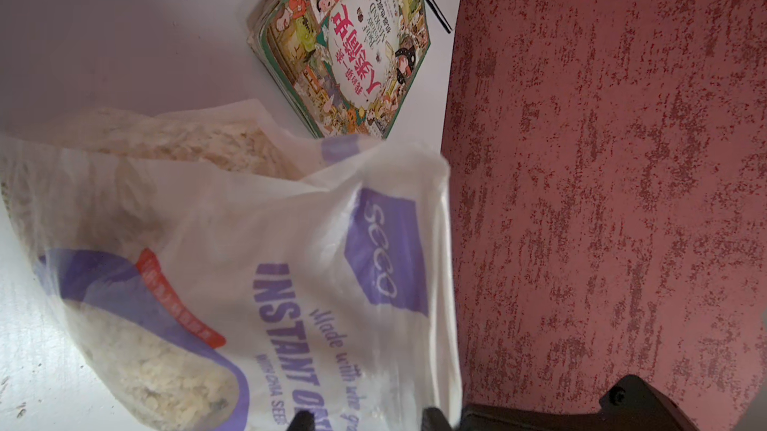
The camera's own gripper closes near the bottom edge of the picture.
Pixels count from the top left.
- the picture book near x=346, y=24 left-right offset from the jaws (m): left 0.02
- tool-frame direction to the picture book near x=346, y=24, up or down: up
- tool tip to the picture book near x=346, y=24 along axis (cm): 30
